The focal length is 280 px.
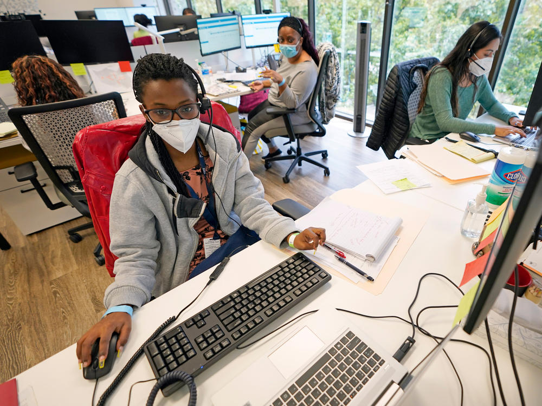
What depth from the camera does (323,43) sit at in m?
2.31

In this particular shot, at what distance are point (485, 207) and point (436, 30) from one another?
8.24 feet

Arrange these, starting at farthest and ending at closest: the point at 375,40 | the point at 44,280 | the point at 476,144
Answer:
the point at 375,40, the point at 44,280, the point at 476,144

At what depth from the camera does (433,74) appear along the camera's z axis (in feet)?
5.29

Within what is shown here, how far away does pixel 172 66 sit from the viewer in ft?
2.81

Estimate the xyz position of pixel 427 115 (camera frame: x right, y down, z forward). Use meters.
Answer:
(0.95, -0.54, 1.72)

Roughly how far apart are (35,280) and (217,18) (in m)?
2.71

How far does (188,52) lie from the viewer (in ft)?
10.1

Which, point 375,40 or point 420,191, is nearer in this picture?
point 420,191

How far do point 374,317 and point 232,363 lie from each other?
33cm

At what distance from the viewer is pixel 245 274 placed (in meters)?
0.77

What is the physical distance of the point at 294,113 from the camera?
7.72 ft

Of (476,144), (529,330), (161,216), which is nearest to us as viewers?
(529,330)

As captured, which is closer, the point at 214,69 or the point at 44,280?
the point at 44,280

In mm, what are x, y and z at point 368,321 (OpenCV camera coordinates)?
(219, 265, 635)

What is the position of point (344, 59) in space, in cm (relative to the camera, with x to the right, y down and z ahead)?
(90, -176, 346)

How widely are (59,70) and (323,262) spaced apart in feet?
5.86

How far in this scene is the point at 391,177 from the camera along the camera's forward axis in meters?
1.16

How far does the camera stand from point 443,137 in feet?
5.41

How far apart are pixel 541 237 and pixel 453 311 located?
15.2 inches

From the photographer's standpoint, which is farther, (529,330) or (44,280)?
(44,280)

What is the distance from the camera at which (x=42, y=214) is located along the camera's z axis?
219 cm

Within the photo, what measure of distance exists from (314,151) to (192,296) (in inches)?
89.5
